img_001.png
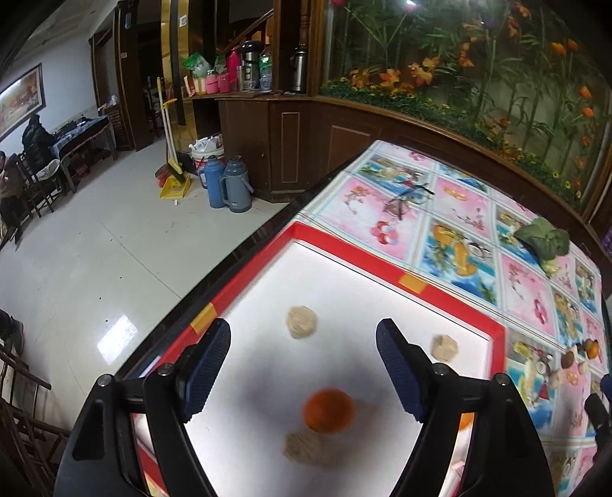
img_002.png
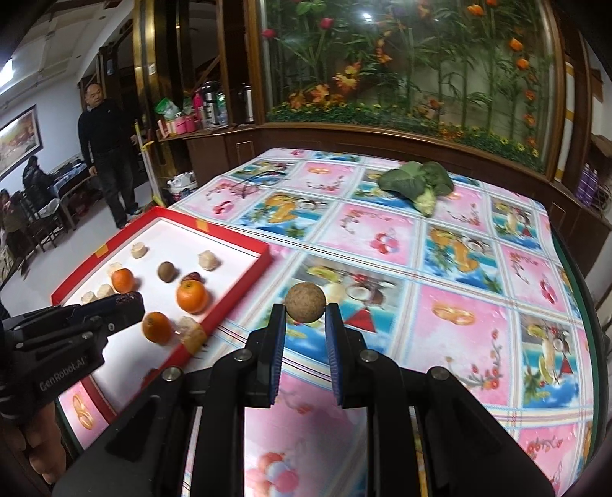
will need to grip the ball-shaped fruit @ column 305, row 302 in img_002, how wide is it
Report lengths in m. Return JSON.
{"answer_m": 0.021}
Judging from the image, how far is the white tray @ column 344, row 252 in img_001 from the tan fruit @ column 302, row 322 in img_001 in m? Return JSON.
{"answer_m": 0.086}
